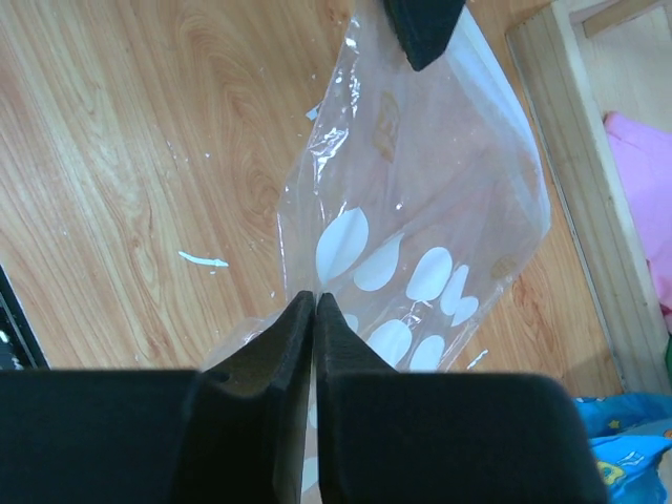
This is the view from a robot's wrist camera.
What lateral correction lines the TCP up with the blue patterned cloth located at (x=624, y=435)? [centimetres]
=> right: 24.9
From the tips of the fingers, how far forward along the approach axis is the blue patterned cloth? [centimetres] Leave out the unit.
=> 1.9
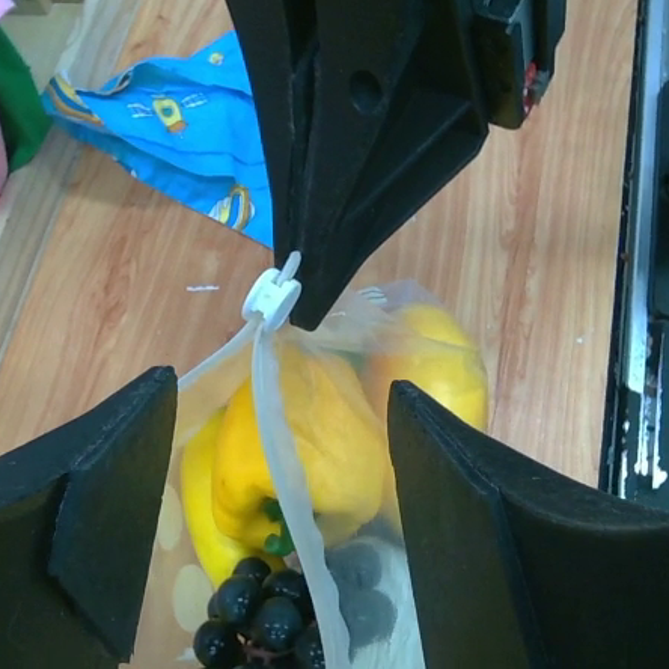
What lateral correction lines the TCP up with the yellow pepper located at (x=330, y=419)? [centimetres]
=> right: 2.0
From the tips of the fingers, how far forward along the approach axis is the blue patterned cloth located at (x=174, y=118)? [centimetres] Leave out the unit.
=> 34.1
